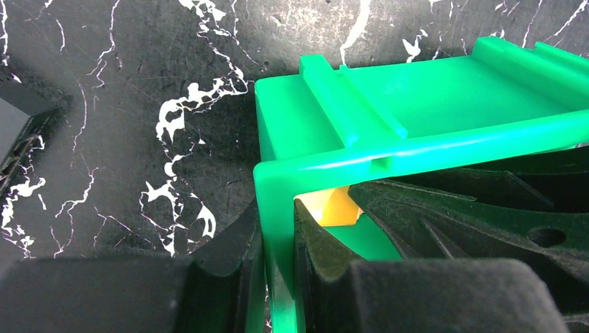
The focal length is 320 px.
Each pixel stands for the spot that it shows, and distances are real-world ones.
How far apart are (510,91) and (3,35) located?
24.9 centimetres

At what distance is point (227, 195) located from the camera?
213 mm

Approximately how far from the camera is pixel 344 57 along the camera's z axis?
18.9 centimetres

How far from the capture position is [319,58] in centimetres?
14.3

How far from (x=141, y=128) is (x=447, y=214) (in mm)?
172

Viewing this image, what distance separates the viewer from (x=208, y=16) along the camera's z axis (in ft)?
0.562

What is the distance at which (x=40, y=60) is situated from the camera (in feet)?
0.552

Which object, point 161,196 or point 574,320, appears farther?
point 161,196

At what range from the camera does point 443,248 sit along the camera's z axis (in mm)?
134

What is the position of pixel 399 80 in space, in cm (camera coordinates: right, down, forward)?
(4.7, -3.9, 14.3)

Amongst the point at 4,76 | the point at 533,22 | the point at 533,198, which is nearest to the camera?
the point at 533,198

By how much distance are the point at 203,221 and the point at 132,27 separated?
127 millimetres

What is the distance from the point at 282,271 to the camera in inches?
4.33

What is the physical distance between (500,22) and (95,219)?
28.7 cm

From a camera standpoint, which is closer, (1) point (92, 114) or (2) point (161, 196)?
(1) point (92, 114)

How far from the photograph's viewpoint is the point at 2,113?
0.502 ft

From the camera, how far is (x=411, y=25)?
0.187 m

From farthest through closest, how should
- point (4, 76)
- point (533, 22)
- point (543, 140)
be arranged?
point (533, 22), point (4, 76), point (543, 140)

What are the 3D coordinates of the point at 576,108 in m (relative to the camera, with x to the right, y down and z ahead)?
(0.102, -0.021, 0.116)

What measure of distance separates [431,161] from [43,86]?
8.07 inches

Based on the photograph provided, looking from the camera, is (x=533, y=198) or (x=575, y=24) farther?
(x=575, y=24)

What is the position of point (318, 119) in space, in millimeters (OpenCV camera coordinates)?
(9, -17, 116)

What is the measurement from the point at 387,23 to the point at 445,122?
0.097 m
